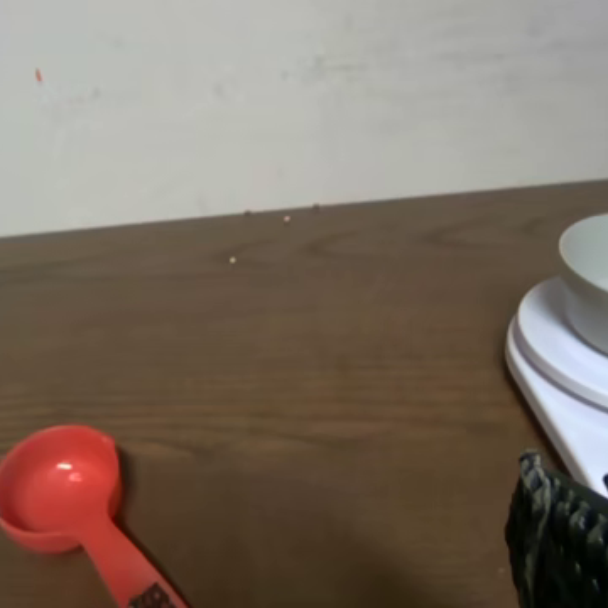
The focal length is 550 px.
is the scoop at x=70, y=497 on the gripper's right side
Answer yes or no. no
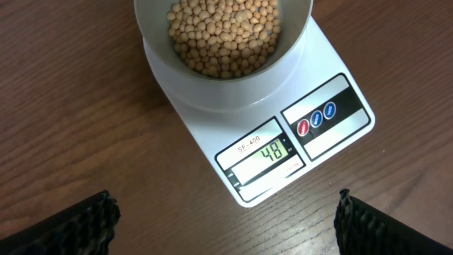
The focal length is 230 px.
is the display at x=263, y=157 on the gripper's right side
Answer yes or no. yes
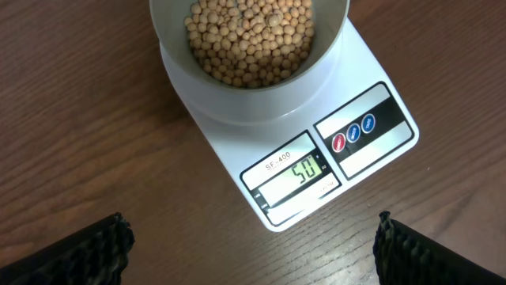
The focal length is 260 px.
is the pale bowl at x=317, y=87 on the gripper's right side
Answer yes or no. yes
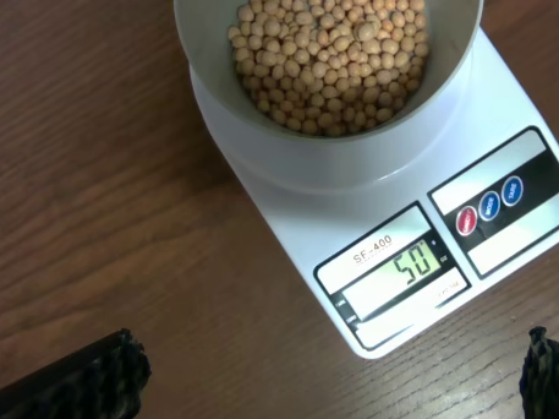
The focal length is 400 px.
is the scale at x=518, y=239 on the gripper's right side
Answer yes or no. yes
